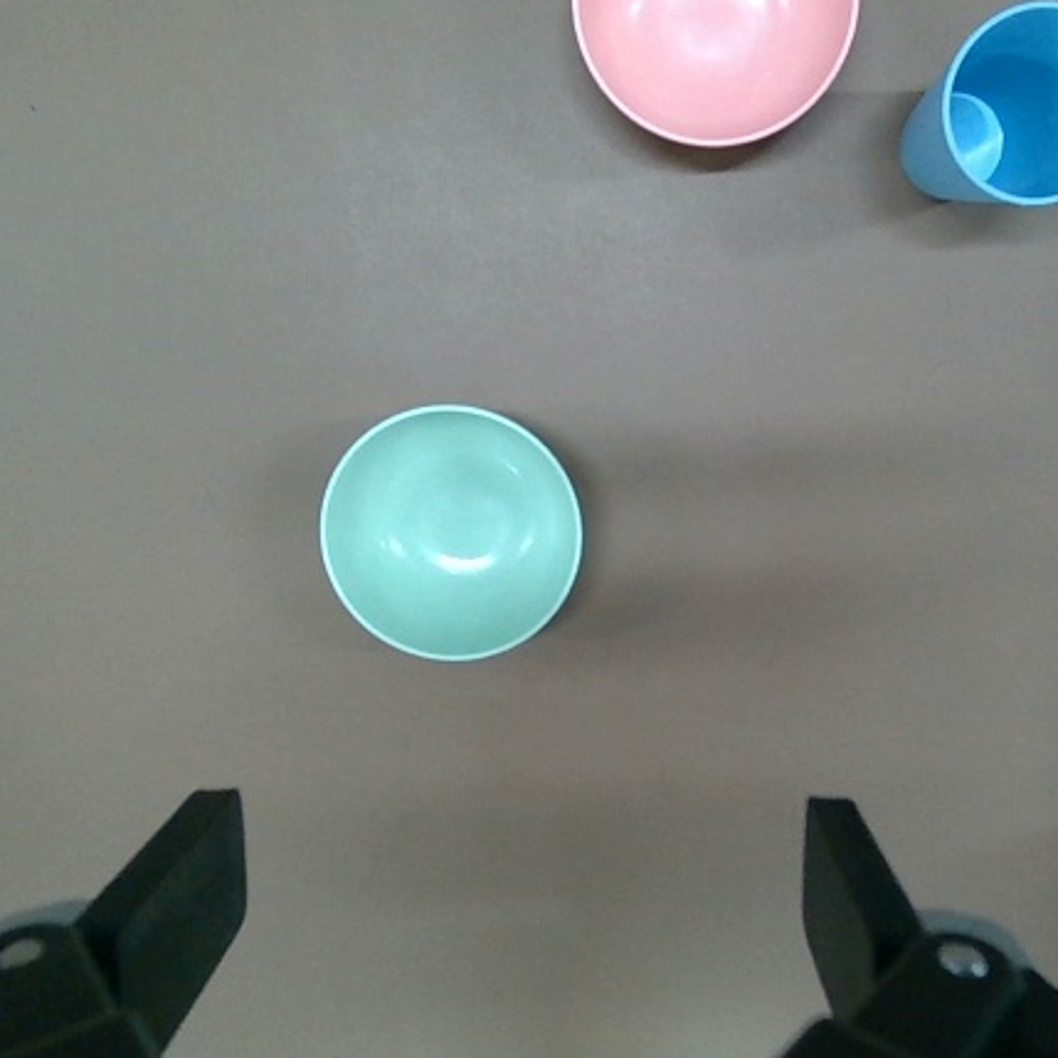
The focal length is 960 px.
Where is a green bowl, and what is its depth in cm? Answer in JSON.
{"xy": [450, 514], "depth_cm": 53.5}
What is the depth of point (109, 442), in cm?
53.5
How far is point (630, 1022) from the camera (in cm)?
59.6
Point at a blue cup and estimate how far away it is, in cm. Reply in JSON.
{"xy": [1029, 114], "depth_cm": 47.3}
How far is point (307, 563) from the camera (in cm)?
54.9
